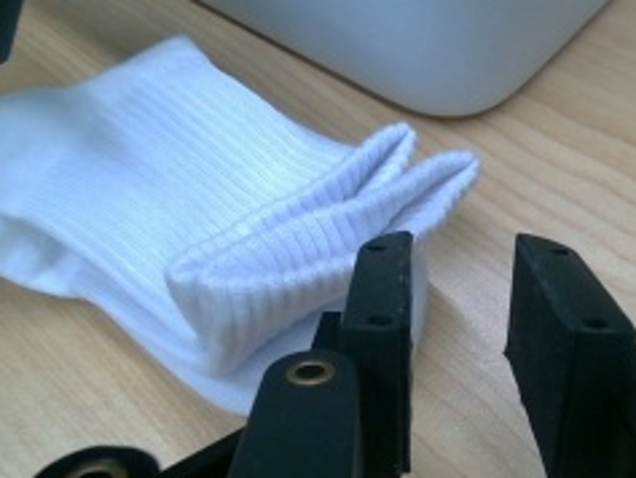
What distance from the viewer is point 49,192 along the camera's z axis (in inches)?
6.86

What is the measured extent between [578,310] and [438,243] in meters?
0.10

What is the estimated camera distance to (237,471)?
0.06 m

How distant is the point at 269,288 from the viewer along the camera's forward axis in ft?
0.40

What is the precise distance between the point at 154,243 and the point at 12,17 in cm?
6.0

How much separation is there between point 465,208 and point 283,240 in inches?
2.86

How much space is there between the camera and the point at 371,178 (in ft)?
0.51

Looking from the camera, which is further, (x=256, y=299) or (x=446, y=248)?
(x=446, y=248)

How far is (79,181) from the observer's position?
0.579ft

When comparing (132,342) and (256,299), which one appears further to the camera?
(132,342)

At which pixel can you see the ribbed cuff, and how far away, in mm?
[291, 229], 131 mm

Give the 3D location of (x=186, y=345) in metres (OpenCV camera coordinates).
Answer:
(-0.031, 0.026, 0.148)

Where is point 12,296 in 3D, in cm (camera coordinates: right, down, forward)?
(-9.0, 1.8, 19.1)

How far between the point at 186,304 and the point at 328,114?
0.11 meters

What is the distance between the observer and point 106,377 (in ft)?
0.56

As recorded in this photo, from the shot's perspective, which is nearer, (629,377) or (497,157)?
(629,377)

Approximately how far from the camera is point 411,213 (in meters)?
0.14

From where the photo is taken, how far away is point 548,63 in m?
0.21
